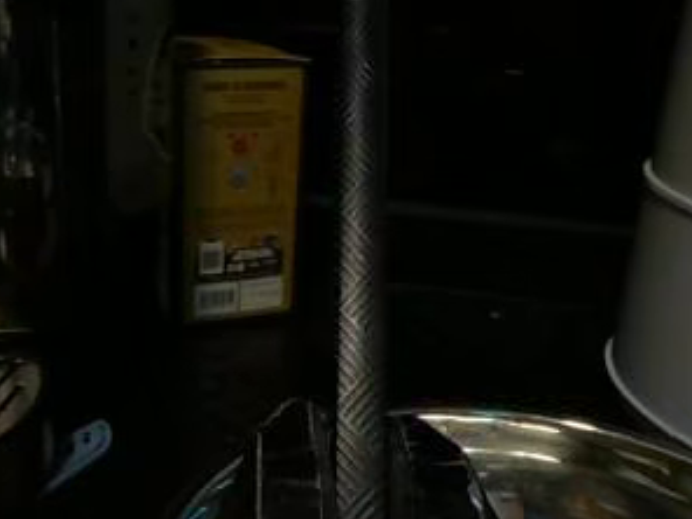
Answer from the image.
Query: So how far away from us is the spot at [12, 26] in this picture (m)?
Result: 0.355 meters.
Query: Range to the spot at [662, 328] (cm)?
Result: 42.7 centimeters.
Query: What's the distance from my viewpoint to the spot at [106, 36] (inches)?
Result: 15.5 inches.
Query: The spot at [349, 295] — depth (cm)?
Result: 9.5 centimeters.
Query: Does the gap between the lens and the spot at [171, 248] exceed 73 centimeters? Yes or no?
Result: No.
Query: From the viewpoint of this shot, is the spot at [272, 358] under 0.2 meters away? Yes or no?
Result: No.
